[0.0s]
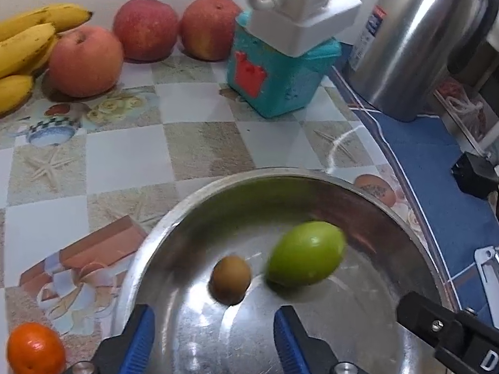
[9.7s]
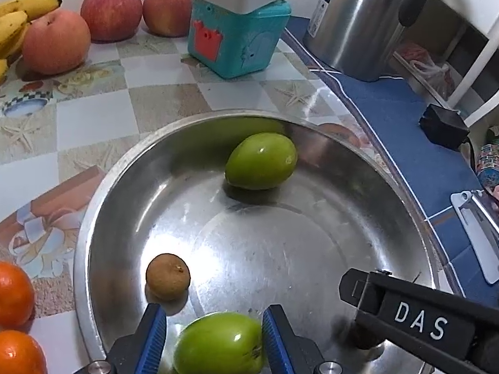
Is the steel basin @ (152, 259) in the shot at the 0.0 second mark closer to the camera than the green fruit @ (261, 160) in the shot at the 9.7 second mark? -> Yes
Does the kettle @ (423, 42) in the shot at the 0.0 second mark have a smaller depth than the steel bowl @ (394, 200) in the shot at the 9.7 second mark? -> No
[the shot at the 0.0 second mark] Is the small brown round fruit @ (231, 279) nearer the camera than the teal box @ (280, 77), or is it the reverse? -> The small brown round fruit
